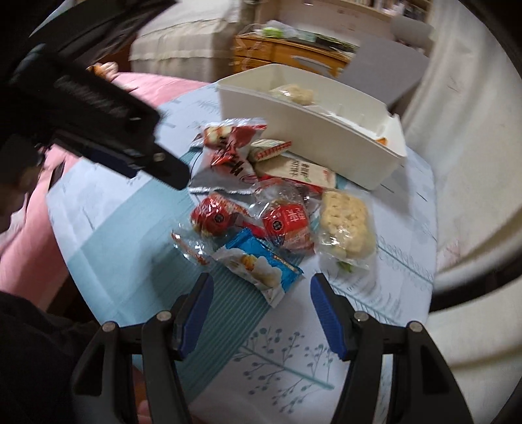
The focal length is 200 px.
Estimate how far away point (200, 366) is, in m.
0.15
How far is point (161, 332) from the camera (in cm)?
6.5
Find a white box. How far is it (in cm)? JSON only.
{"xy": [336, 133], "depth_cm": 23.6}
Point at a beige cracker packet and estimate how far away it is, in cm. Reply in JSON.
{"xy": [289, 168], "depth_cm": 26.7}
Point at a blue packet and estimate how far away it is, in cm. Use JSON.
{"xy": [243, 255], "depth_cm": 18.5}
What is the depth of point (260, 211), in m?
0.21
